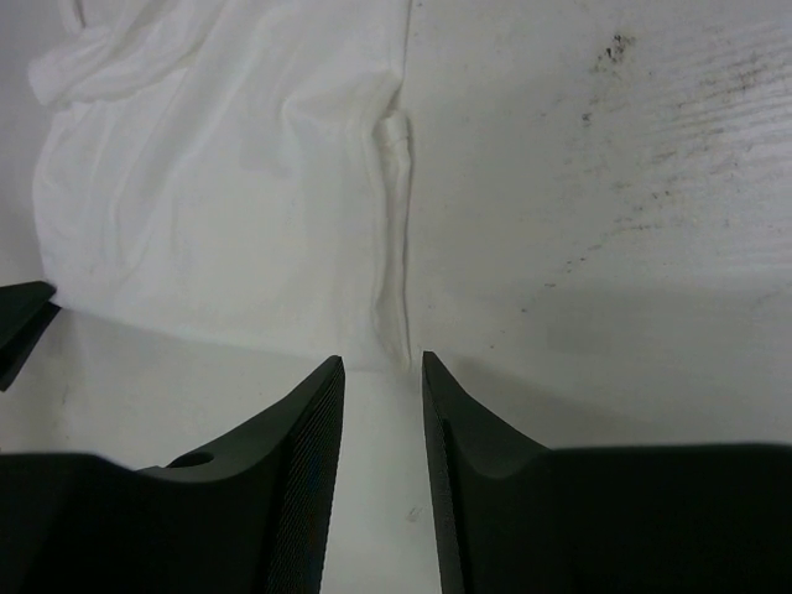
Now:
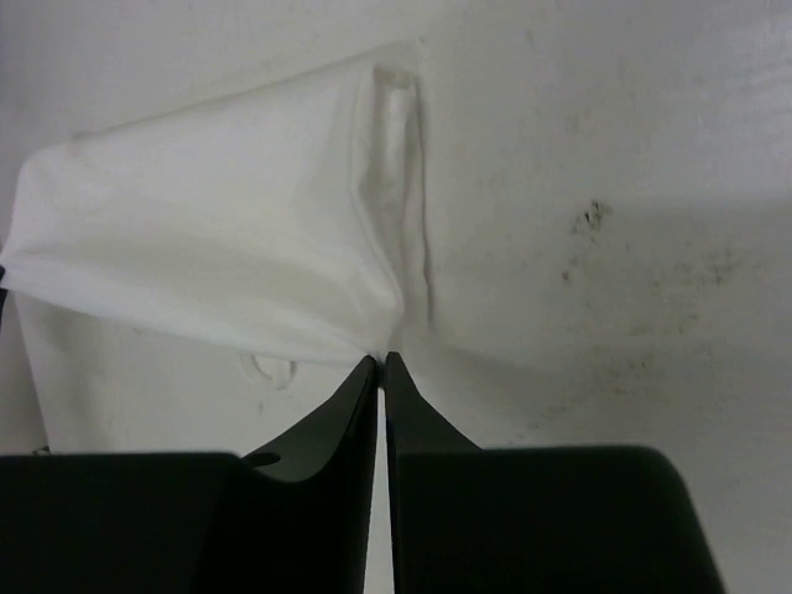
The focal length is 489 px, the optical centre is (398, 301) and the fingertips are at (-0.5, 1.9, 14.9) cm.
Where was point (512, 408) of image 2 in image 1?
[526, 272]
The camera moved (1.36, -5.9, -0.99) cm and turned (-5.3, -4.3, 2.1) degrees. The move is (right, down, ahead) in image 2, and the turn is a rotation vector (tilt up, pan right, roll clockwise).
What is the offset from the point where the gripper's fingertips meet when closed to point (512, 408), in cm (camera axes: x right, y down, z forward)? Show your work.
Same point in image 1: (526, 272)
Lens distortion: small
Without the rotation = (526, 272) rotated by (5.3, 4.3, -2.1) degrees = (566, 219)
Parallax in y = 219 - 408 = -189 px
Pixels from centre = 219 - 301 = -82 px
Depth = (focal length * move down - pixels from centre * move ahead) / parallax = (489 * (-5.9) - (-82) * (-0.99)) / (-189) = (-2885.1 - 81.18) / (-189) = -2966.28 / (-189) = 15.7 cm
Right of the camera = (x - centre x) * depth / focal length = (512 - 398) * 15.7 / 489 = 3.7 cm
Down from the camera = (y - centre y) * depth / focal length = (408 - 301) * 15.7 / 489 = 3.4 cm
Offset = (right, down, depth) - fingertips = (3.7, 3.4, 15.7) - (-0.5, 1.9, 14.9) = (4.2, 1.5, 0.8) cm
Between the fingers? maybe
